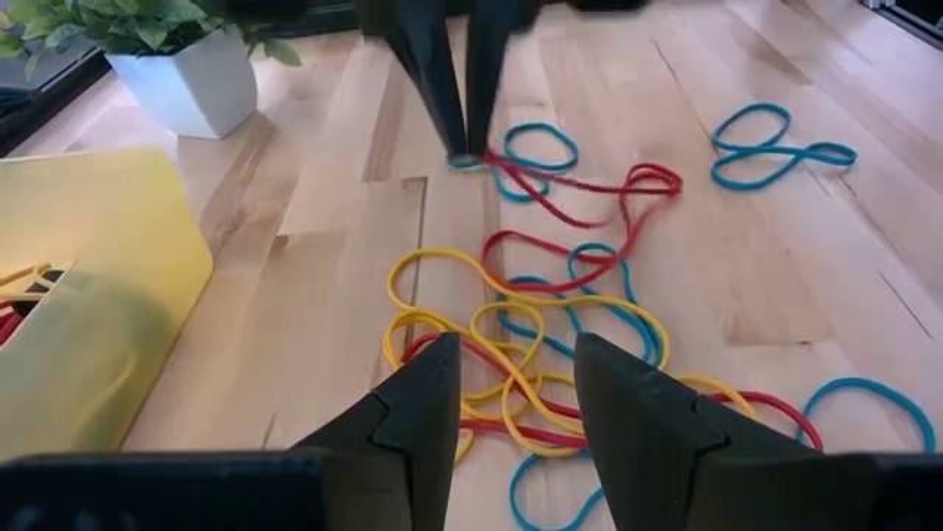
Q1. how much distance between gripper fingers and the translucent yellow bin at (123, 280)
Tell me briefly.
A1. 7.0 inches from the fingertips.

